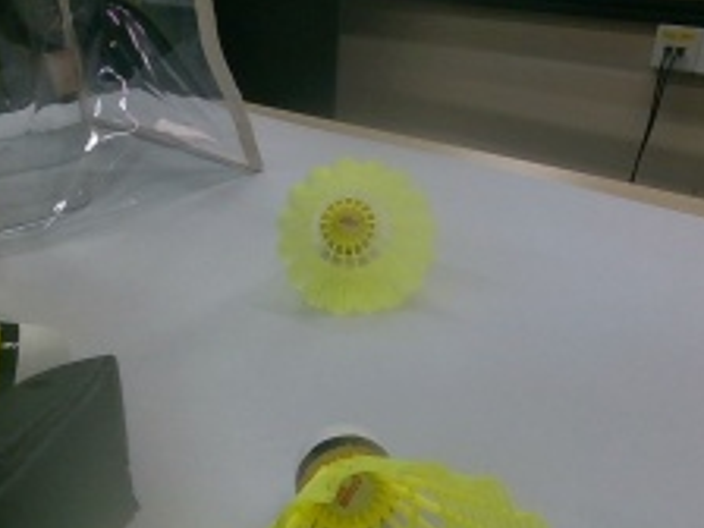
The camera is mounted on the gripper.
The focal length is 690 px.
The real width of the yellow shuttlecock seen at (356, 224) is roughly 6.4 cm.
